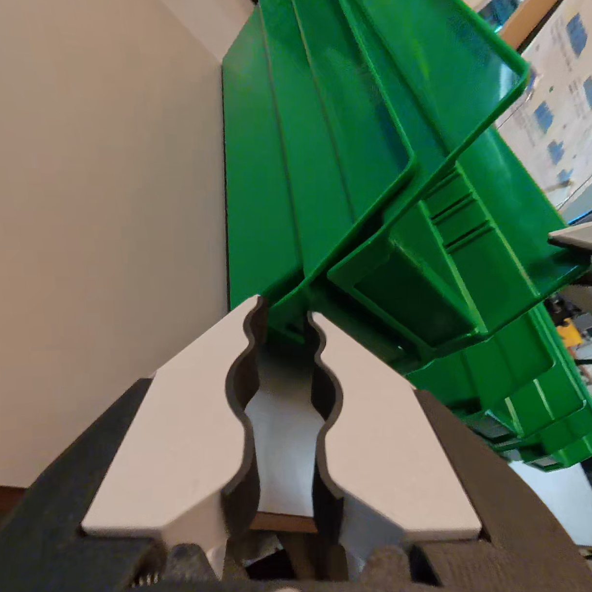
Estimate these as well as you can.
The distance between the camera and the white table at pixel (29, 183) comes out to 5.8 inches.
Between the surface at (240, 397) and the surface at (138, 227), the one that comes first in depth is the surface at (240, 397).
Of the surface at (232, 371) and the surface at (316, 246), the one with the larger depth is the surface at (316, 246).
Between the surface at (203, 316) and the surface at (250, 510), the one that comes first in depth is the surface at (250, 510).
